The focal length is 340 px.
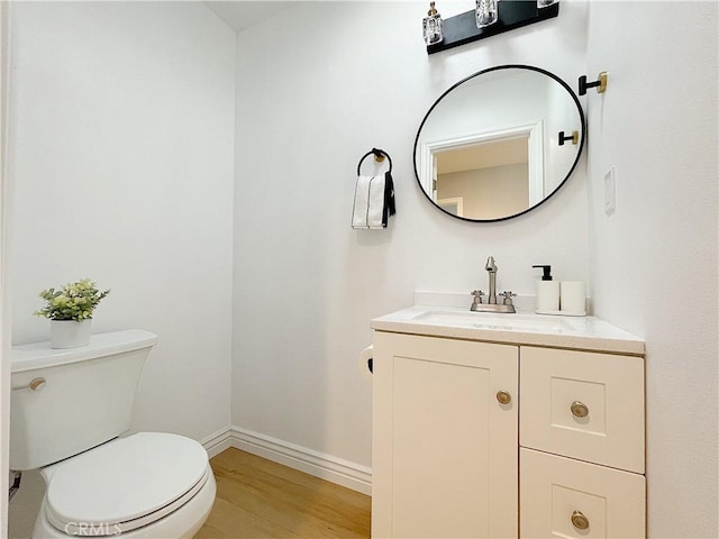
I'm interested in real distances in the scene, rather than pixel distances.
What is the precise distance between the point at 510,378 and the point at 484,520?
39 cm

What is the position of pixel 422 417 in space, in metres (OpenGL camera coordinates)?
(0.18, -0.43, -0.98)

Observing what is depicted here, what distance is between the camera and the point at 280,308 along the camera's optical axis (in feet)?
6.21

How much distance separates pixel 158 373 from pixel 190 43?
5.70 feet

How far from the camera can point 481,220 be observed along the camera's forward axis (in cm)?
140

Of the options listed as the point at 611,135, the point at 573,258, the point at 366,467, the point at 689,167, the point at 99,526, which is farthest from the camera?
the point at 366,467

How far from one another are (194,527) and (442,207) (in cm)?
139

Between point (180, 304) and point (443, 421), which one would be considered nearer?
point (443, 421)

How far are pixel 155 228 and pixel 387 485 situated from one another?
1.51 metres

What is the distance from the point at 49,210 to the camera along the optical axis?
4.20 ft

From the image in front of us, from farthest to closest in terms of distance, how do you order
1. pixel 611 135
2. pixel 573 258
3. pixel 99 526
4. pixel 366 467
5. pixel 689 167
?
pixel 366 467 > pixel 573 258 > pixel 611 135 > pixel 99 526 > pixel 689 167

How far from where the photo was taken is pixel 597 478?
771mm

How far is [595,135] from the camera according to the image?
3.77 feet

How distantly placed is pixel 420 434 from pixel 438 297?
0.62m

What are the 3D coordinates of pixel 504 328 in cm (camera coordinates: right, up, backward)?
(39, -16, -92)

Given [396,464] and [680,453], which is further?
[396,464]

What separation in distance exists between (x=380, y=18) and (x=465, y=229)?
112cm

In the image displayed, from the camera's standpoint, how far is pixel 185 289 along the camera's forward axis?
179 cm

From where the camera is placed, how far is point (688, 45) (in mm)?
546

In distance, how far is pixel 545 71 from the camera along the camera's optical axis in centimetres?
131

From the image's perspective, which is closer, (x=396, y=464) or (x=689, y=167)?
(x=689, y=167)

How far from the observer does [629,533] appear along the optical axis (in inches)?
29.0

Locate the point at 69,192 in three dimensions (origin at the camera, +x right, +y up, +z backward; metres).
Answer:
(-1.15, 0.30, -1.34)
